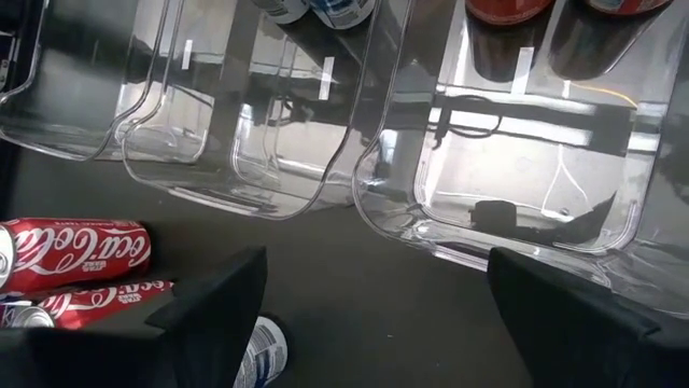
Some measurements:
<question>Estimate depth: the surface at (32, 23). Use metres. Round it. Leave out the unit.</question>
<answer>0.48</answer>
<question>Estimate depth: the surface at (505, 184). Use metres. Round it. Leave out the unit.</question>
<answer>0.25</answer>
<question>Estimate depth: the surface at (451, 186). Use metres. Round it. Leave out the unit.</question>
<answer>0.27</answer>
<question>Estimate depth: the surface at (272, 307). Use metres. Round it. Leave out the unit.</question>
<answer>0.32</answer>
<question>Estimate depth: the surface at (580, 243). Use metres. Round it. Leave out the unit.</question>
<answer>0.23</answer>
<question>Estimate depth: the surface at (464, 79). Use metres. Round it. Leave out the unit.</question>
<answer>0.27</answer>
